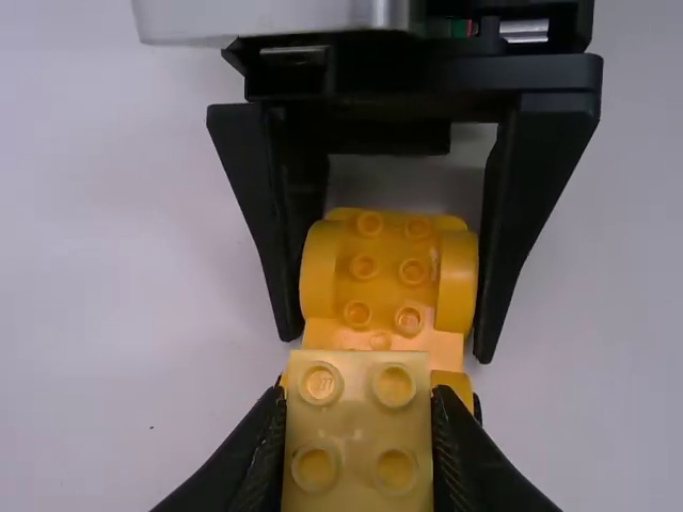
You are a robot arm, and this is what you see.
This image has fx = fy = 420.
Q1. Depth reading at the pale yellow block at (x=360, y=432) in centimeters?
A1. 8.9

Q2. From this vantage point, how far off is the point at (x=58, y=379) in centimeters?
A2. 16.2

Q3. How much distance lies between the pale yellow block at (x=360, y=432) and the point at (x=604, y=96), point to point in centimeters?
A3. 18.1

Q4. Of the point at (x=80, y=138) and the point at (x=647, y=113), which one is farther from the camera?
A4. point at (x=80, y=138)

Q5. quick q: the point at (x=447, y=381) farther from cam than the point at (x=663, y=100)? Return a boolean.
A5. false

